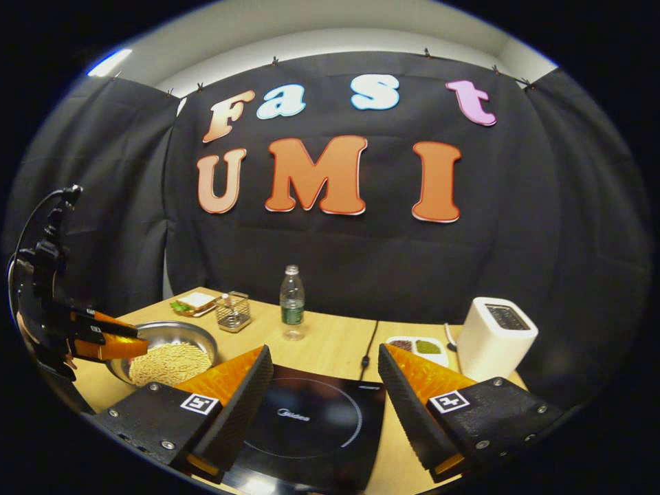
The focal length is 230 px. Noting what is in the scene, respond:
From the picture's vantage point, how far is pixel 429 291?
2.228 ft

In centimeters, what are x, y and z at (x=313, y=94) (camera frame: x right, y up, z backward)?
(-5.8, 67.5, -66.8)

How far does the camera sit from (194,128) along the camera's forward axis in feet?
2.702

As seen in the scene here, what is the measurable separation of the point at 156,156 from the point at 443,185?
1.342 metres

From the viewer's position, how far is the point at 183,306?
1.986 ft

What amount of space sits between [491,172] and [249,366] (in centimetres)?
83.2

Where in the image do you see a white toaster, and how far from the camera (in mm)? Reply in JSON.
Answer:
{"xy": [496, 337], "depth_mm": 280}

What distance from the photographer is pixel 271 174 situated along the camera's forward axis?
74.6 centimetres

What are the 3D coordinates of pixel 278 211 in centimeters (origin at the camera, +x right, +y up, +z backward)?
(-18.1, 14.4, -75.8)

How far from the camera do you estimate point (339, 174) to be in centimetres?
68.3

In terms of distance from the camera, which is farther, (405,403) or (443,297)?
(443,297)

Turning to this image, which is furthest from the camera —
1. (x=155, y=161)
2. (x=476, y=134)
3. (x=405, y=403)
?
(x=155, y=161)

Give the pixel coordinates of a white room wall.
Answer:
(322, 41)

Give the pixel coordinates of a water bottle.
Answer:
[291, 302]

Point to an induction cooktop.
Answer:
[309, 419]

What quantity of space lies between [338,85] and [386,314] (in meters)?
0.996

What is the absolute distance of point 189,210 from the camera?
88.0 cm

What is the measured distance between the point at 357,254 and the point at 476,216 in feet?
1.388

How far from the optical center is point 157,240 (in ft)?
2.790

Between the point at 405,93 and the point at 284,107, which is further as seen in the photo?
the point at 284,107

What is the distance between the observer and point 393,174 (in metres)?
0.647
